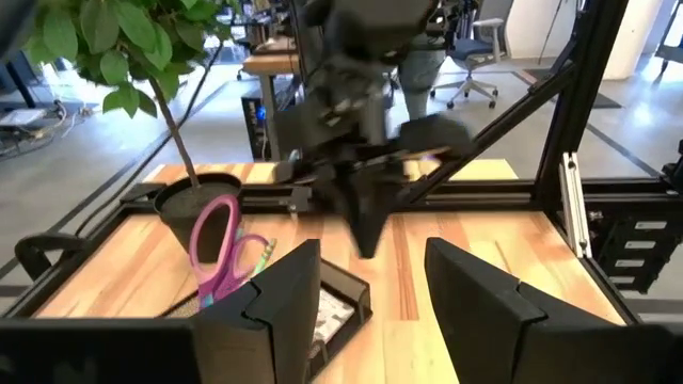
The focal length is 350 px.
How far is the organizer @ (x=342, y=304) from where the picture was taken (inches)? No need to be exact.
16 in
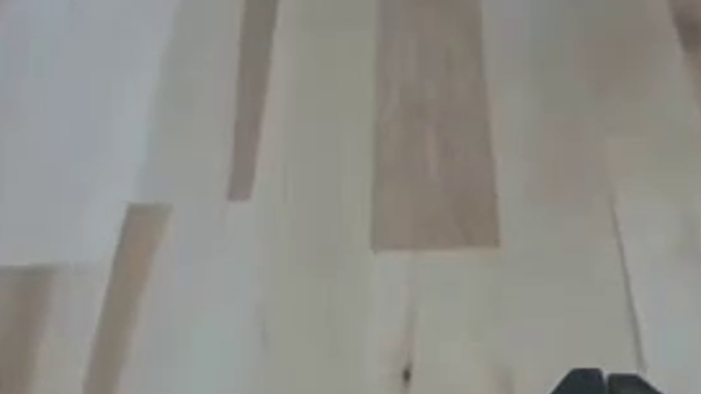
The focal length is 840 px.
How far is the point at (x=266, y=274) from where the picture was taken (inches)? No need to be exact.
12 in
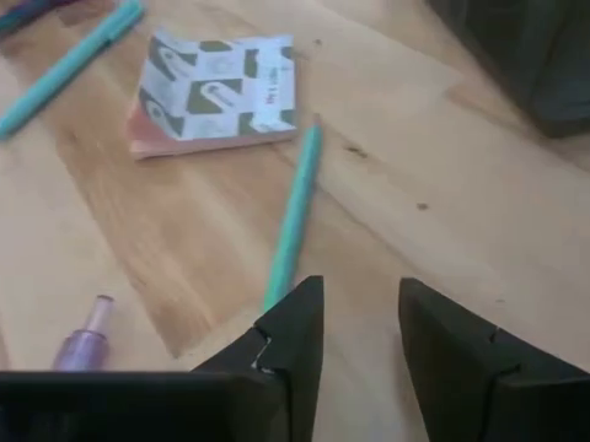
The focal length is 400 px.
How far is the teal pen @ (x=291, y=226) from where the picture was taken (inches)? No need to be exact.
6 in
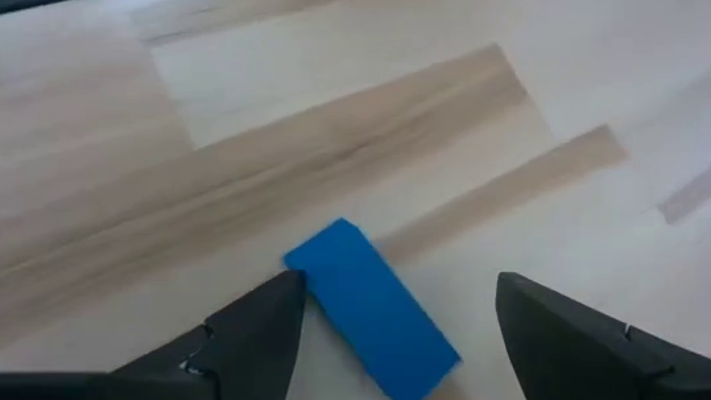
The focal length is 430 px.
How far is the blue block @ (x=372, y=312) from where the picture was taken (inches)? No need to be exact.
4 in
